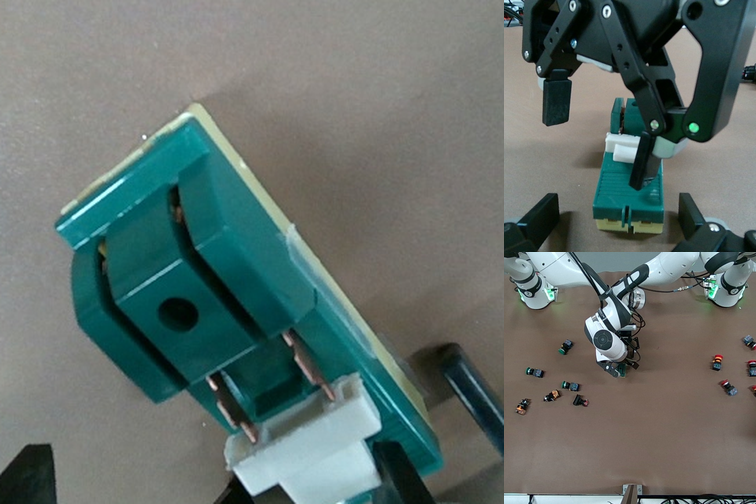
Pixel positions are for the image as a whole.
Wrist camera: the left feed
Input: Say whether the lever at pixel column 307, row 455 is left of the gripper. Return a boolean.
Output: false
